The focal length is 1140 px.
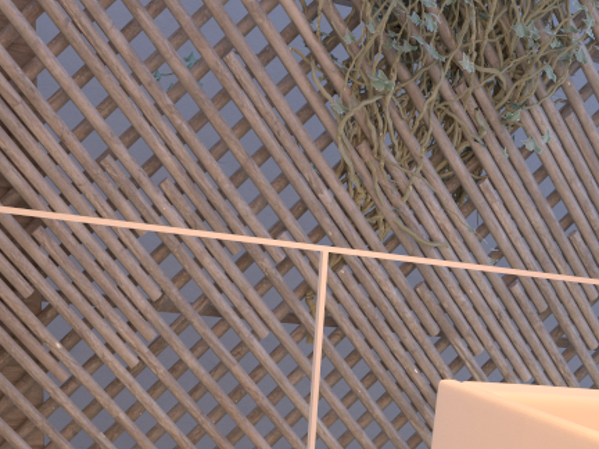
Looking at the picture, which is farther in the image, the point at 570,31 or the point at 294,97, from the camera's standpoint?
the point at 294,97

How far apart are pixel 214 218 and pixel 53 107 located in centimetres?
43

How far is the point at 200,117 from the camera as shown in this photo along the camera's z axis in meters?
3.28

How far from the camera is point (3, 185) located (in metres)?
3.14

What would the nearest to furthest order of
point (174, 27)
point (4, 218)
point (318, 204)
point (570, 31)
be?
point (4, 218)
point (318, 204)
point (570, 31)
point (174, 27)

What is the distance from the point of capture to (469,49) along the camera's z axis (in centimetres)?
346

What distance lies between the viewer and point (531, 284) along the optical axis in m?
3.56

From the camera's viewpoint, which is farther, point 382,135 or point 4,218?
point 382,135

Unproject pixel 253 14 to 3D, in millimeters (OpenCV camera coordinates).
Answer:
(-100, -455, 3268)

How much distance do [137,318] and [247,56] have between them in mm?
674

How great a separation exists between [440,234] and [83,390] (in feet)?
5.78

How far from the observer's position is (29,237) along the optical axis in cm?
307

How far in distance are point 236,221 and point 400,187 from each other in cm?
47

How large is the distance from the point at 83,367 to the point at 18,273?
0.90 ft

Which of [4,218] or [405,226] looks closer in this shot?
[4,218]

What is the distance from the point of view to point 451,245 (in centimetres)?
348

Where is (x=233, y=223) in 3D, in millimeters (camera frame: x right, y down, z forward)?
(-168, 5, 3246)

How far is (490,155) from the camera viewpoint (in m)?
3.51

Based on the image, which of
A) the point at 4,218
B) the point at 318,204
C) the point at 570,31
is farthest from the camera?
the point at 570,31

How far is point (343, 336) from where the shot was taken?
342cm

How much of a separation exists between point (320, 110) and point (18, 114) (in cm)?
74

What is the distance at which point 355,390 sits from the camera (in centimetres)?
337

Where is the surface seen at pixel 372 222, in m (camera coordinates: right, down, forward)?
(0.20, -0.01, 3.42)
